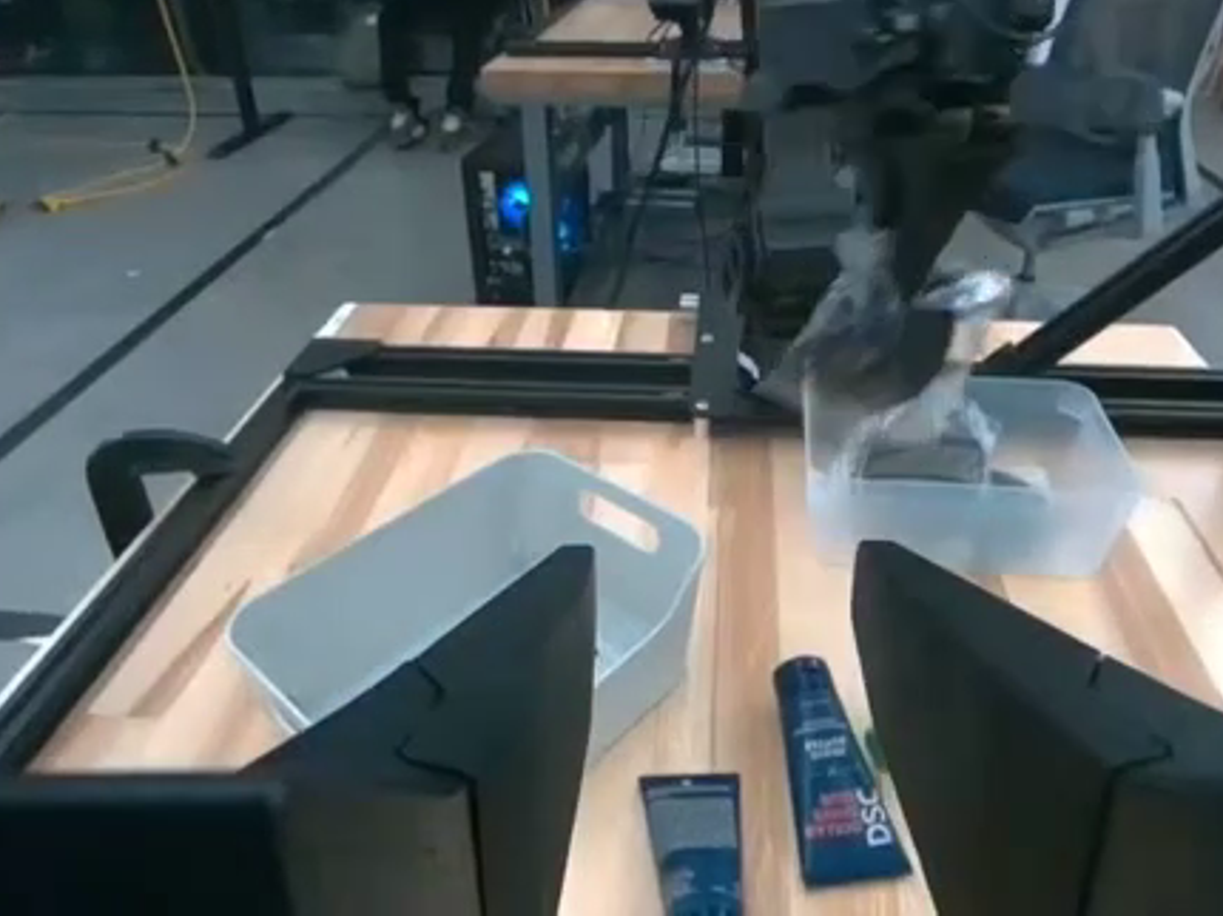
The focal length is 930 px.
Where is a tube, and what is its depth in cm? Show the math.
Pixel: (692, 803)
Opposite edges: (651, 847), (737, 844)
Span in pixels = sqrt((737 - 651)**2 + (847 - 844)**2) = 86 px
True span ~ 3.5 cm
Distance = focal length * true span / span in pixels = 930 * 3.5 / 86 = 37.8 cm
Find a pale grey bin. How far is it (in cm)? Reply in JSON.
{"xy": [351, 618], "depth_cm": 46.3}
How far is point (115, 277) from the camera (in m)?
3.091
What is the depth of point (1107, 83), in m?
0.330
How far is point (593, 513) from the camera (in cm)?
53.6
